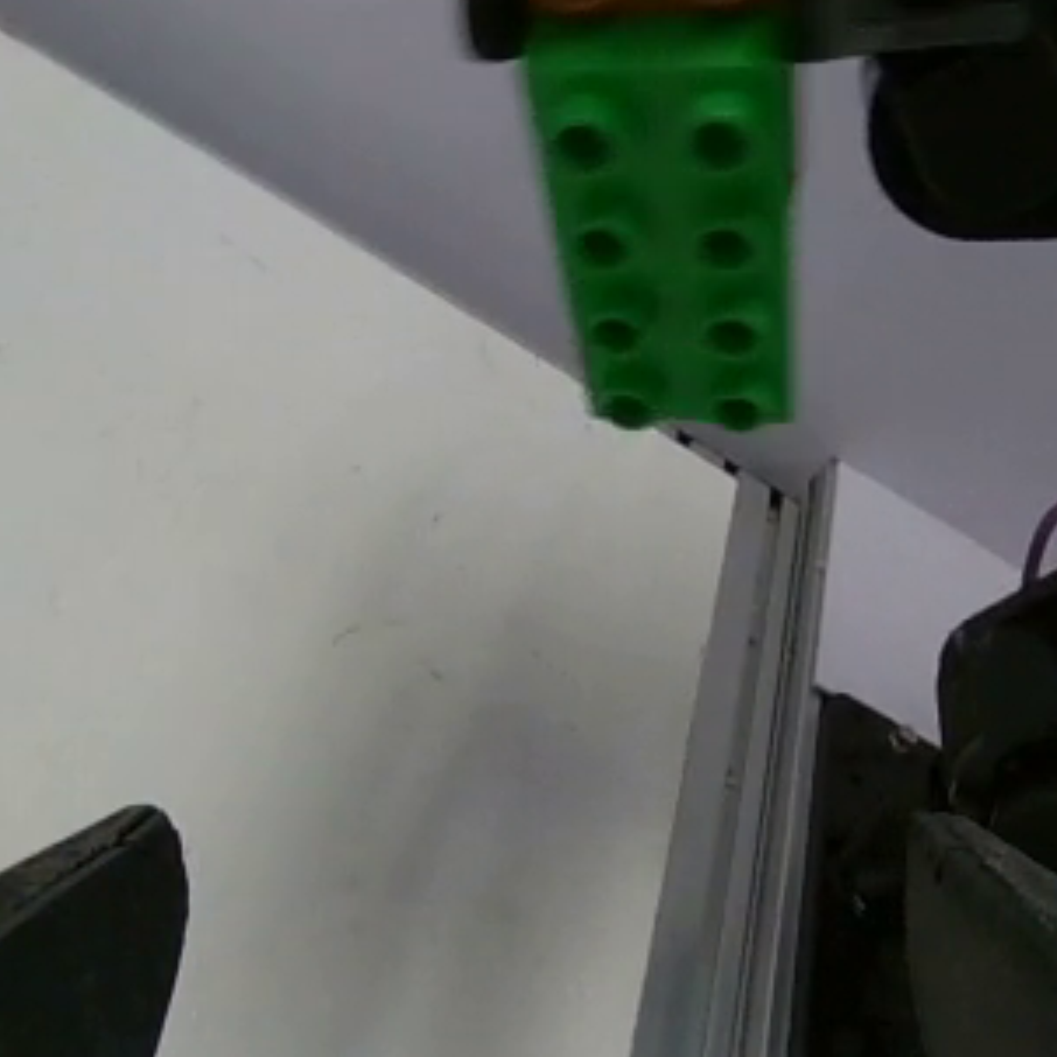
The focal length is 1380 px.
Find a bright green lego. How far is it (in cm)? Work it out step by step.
Location: (663, 113)
Edges: (554, 224), (789, 224)
Size in pixels = 789 - 554 = 235 px
Actual size ≈ 2.9 cm
Distance from the camera = focal length · actual size / size in pixels = 1380 · 2.9 / 235 = 17.0 cm
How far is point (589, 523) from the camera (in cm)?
61.1
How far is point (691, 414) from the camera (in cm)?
20.3
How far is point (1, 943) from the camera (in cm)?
10.5
